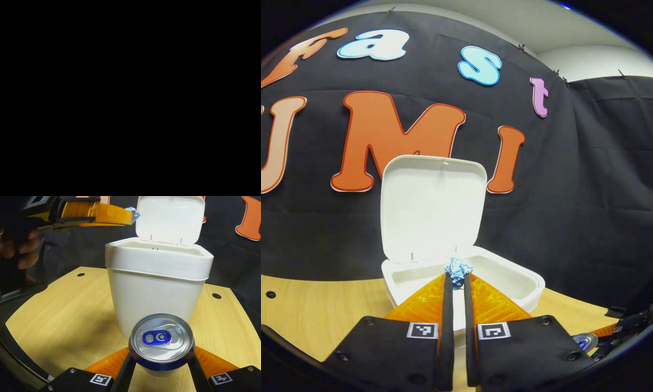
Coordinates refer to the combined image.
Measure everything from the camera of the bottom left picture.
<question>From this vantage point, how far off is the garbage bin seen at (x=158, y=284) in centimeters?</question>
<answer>20.8 centimetres</answer>
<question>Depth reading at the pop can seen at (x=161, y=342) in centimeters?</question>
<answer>9.7 centimetres</answer>
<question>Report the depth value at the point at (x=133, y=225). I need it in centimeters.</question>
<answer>52.8 centimetres</answer>
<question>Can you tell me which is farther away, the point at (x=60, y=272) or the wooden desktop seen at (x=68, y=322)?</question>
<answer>the point at (x=60, y=272)</answer>
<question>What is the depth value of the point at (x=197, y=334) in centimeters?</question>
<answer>33.2 centimetres</answer>
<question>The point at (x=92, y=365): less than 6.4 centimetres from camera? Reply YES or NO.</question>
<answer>NO</answer>
